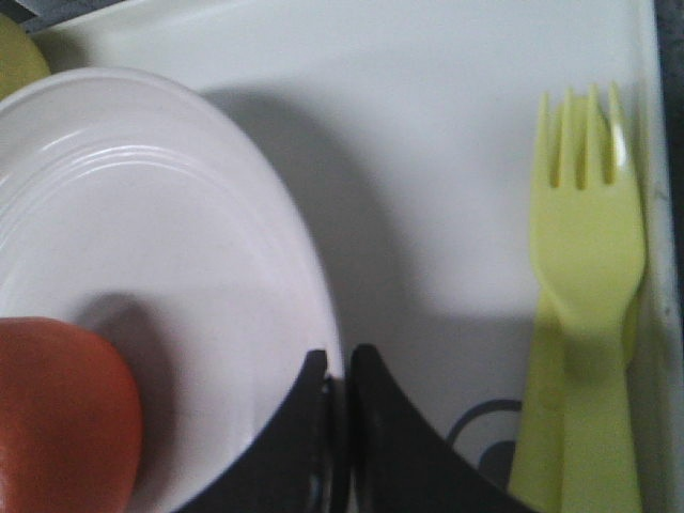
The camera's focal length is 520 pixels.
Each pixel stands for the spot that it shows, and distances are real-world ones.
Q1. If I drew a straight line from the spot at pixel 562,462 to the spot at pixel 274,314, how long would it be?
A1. Best guess: 7.6 centimetres.

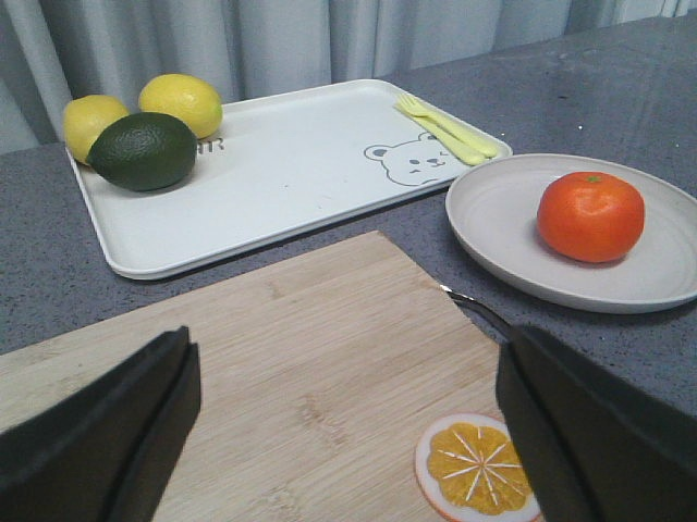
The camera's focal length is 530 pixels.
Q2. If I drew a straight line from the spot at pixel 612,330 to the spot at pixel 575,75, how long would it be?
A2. Best guess: 51.1 centimetres.

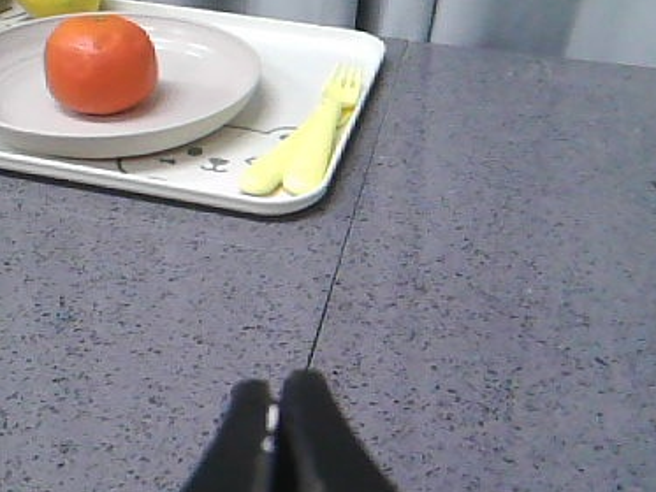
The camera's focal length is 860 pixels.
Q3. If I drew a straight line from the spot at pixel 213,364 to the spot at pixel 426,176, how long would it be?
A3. Best guess: 20.3 centimetres.

